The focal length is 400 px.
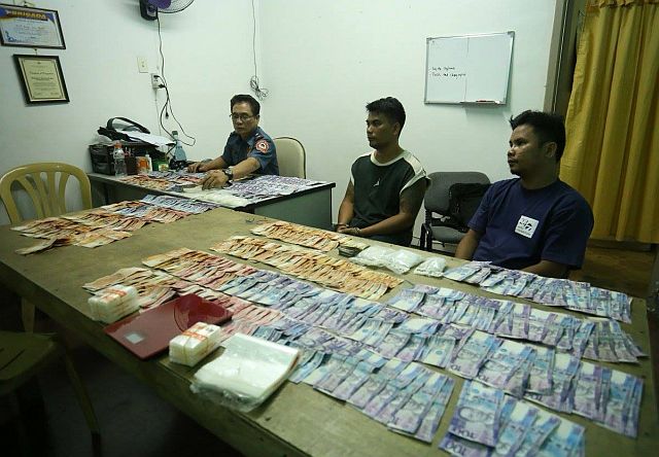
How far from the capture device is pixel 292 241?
1.59m

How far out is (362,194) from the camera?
2.32 m

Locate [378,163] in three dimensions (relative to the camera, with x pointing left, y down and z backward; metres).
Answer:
(-0.27, -0.36, -2.24)

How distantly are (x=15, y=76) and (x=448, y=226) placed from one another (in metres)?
3.04

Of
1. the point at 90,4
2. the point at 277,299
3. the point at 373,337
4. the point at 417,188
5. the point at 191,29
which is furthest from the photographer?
the point at 191,29

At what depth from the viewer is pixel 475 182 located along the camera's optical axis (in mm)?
2914

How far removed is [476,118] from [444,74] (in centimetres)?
42

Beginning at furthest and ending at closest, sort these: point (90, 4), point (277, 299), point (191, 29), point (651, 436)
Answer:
point (191, 29), point (90, 4), point (277, 299), point (651, 436)

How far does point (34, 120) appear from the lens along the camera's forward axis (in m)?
2.76

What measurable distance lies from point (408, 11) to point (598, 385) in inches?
124

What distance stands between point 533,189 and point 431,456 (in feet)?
4.16

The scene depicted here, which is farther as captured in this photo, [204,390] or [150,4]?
[150,4]

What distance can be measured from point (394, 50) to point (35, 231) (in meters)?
2.82

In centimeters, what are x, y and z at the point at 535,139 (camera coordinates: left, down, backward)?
(-78, -34, -152)

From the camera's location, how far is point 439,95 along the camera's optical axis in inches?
126

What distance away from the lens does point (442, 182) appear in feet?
9.71

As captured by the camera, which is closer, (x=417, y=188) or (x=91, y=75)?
(x=417, y=188)

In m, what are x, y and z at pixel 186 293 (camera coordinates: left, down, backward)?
(0.40, 0.18, -1.13)

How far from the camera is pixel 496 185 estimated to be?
68.7 inches

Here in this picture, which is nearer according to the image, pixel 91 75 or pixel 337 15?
pixel 91 75

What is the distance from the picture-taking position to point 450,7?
299cm

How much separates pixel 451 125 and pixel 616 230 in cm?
160

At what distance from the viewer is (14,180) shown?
2.49 meters
